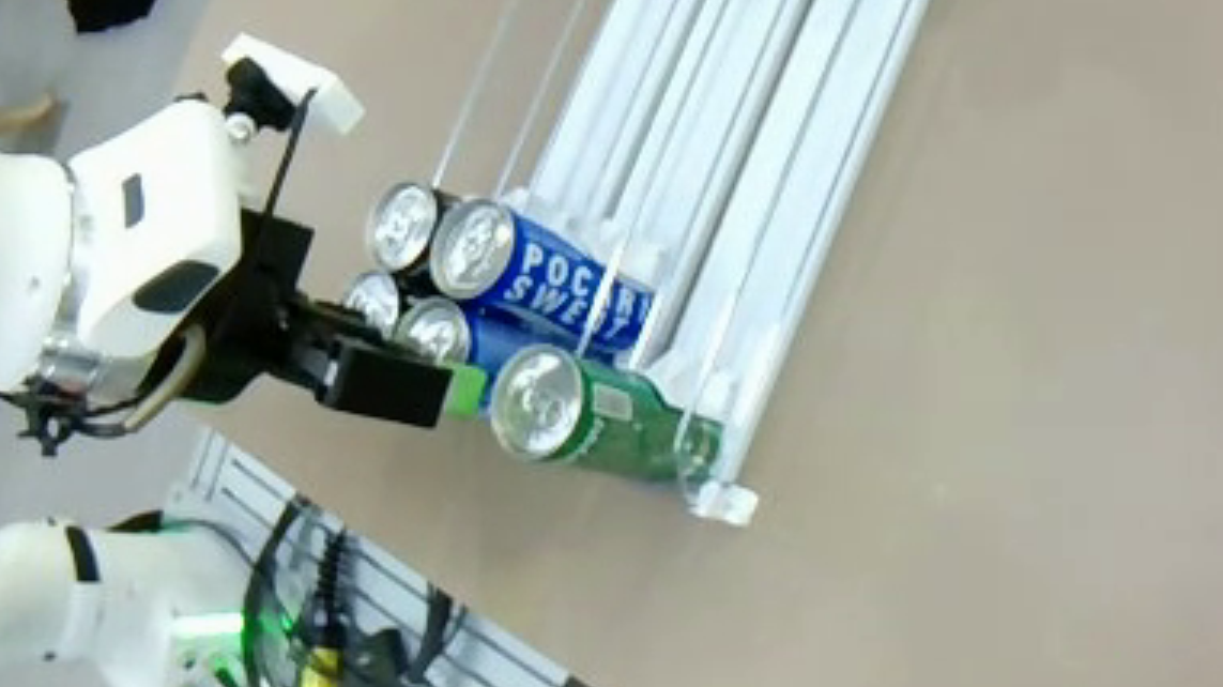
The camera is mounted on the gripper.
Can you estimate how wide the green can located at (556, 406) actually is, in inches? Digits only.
1.9

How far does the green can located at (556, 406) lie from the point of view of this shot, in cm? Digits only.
51.3

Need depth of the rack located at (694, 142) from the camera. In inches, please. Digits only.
26.5

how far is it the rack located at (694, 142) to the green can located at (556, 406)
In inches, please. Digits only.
8.9

